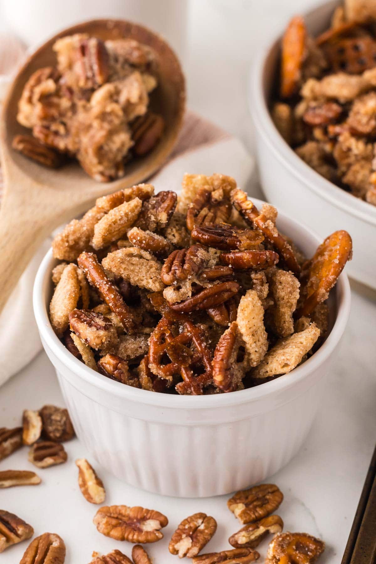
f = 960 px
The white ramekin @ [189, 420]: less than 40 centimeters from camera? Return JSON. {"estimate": true}
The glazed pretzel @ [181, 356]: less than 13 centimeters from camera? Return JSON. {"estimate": false}
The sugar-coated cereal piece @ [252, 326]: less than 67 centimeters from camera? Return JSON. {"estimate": true}
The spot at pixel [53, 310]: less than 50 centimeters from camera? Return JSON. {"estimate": true}
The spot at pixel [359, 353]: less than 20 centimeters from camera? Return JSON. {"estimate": false}
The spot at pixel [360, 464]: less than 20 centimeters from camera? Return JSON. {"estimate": false}
